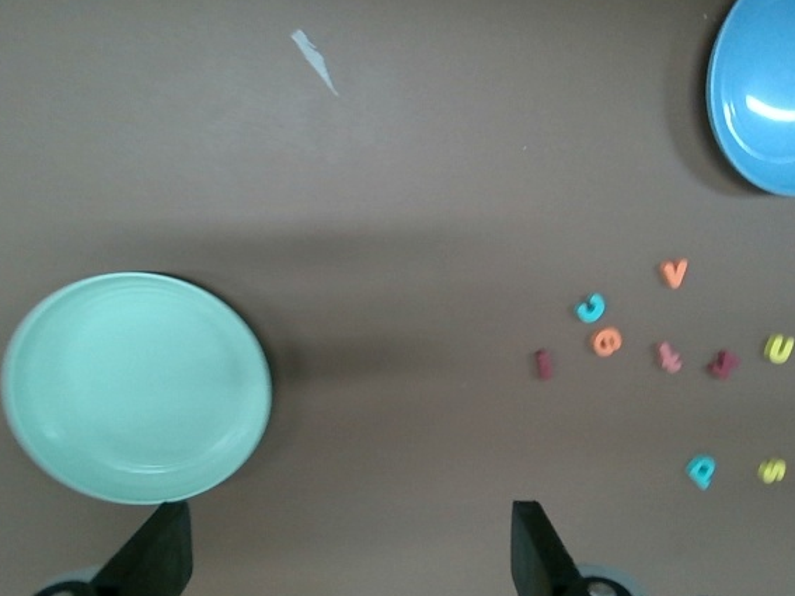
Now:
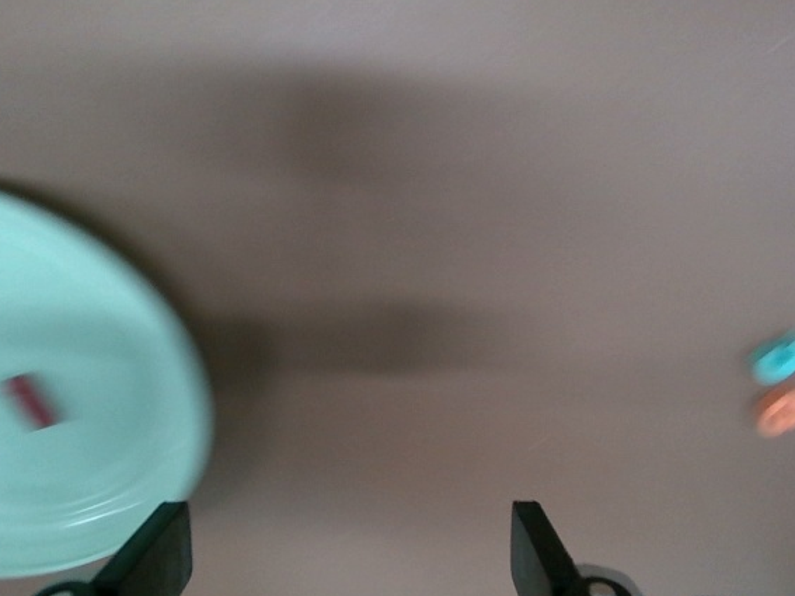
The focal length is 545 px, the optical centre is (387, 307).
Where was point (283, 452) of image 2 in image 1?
[315, 413]
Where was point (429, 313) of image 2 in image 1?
[381, 315]
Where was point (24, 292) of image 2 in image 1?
[171, 334]
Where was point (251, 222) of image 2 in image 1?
[281, 280]
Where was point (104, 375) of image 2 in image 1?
[212, 375]
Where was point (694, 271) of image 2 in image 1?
[521, 268]
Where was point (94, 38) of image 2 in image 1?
[200, 206]
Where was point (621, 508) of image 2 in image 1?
[530, 425]
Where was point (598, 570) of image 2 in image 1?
[530, 474]
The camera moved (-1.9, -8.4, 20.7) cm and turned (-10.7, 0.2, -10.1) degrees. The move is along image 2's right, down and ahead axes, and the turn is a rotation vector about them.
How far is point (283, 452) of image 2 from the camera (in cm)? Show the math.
Same point in image 1: (315, 413)
Lens distortion: small
Without the rotation = (315, 413) rotated by (10.7, -0.2, 10.1) degrees = (306, 296)
Disparity in y = 296 - 452 = -156 px
Pixels from centre = 296 - 307 = -11 px
Depth = (focal length * move down - pixels from centre * move ahead) / disparity = (545 * (-8.4) - (-11) * 20.7) / (-156) = (-4578 - (-227.7)) / (-156) = -4350.3 / (-156) = 27.9 cm
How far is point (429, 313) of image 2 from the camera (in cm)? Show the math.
Same point in image 1: (381, 315)
Lens distortion: small
Without the rotation = (381, 315) rotated by (10.7, -0.2, 10.1) degrees = (387, 211)
Disparity in y = 211 - 313 = -102 px
Pixels from centre = 211 - 307 = -96 px
Depth = (focal length * move down - pixels from centre * move ahead) / disparity = (545 * (-8.4) - (-96) * 20.7) / (-102) = (-4578 - (-1987.2)) / (-102) = -2590.8 / (-102) = 25.4 cm
